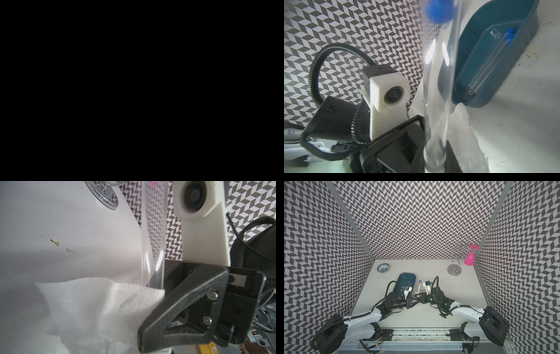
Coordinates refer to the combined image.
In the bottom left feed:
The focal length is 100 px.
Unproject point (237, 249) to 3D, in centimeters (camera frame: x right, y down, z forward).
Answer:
(12.0, -2.9, 12.7)

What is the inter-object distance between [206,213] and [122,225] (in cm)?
43.7

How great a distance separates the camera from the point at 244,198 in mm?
448

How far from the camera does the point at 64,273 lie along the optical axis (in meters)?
0.189

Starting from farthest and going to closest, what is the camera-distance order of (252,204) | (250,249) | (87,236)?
(252,204) > (87,236) > (250,249)

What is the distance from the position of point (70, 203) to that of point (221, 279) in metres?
0.368

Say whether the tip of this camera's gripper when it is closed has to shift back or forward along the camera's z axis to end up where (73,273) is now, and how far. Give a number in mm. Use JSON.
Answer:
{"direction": "forward", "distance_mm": 106}

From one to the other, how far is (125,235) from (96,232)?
165 mm

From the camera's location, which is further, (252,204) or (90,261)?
(252,204)

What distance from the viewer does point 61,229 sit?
0.216m

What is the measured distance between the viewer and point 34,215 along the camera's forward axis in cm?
18.5

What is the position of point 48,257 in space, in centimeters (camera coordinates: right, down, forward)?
(-17.9, -2.7, 17.7)

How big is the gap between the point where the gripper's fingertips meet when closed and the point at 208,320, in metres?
0.055

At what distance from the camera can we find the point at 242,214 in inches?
18.39

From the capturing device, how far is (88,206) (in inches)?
12.31

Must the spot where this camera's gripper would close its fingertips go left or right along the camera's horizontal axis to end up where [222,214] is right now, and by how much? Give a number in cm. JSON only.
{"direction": "right", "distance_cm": 6.4}

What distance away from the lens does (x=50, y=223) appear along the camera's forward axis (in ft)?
0.666

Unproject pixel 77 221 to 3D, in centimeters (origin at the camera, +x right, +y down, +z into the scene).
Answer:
(-18.2, -12.9, 25.8)

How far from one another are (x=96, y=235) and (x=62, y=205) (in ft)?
0.302

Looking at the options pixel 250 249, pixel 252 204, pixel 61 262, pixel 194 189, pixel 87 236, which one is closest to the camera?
pixel 194 189

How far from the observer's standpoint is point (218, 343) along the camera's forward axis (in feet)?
0.288

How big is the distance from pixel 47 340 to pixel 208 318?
0.689 feet

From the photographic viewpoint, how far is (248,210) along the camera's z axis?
45.5 cm

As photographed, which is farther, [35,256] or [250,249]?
[35,256]

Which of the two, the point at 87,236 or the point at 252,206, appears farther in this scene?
the point at 252,206

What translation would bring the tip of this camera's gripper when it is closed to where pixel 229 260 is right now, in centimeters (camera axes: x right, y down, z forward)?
(8.4, -6.3, 0.3)

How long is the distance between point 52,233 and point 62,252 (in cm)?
4.0
